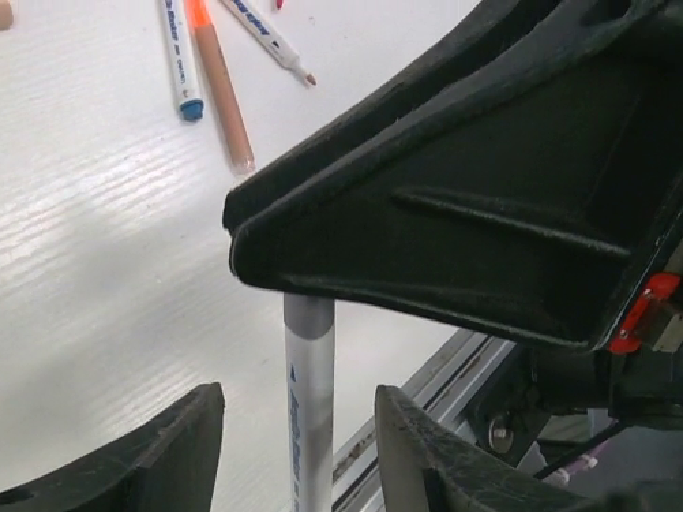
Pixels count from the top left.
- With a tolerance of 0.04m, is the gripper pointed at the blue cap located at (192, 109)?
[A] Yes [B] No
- B
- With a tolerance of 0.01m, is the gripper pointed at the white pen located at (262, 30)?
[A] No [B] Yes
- A
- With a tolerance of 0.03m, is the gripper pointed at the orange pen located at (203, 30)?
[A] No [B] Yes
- A
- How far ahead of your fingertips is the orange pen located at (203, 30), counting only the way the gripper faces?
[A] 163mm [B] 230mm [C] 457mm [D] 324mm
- B
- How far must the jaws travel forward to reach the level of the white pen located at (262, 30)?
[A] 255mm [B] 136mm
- A
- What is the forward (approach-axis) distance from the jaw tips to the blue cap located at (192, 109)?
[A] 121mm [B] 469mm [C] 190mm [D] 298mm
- C
